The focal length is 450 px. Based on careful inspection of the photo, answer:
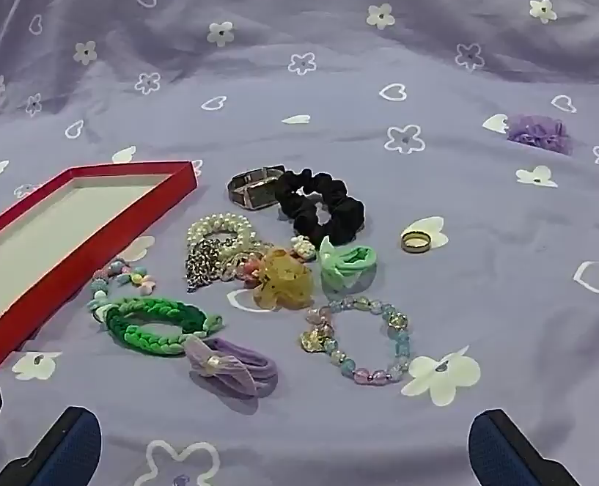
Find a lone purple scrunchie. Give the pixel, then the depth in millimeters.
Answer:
[539,133], 415 millimeters

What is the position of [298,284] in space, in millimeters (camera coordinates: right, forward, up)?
(0, 283, -26)

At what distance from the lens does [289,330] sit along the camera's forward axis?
26.4 centimetres

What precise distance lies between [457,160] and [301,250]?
20.3cm

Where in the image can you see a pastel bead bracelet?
[361, 339]

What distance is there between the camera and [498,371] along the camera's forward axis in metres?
0.205

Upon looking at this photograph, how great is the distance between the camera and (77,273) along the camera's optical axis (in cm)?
32.6

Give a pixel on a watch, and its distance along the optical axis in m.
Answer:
[254, 188], 0.403 m

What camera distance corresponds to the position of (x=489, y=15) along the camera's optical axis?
21.42 inches

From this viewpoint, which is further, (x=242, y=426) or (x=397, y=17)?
(x=397, y=17)

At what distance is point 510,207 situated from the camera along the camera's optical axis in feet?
1.160

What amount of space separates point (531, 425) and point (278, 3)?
659 millimetres

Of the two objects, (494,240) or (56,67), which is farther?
(56,67)

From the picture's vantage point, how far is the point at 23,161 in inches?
23.92

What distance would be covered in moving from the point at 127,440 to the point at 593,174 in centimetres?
44.5

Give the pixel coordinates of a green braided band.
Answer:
(158, 325)

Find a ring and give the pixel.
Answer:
[413,240]

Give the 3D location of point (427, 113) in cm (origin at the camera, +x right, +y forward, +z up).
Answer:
(15.7, 52.5, 16.0)

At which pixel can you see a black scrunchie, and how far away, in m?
(321, 206), 0.377 m

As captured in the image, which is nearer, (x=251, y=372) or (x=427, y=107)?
(x=251, y=372)

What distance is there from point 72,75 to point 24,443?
0.664 m

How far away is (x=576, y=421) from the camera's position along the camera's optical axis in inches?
7.16

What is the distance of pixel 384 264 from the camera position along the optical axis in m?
0.317
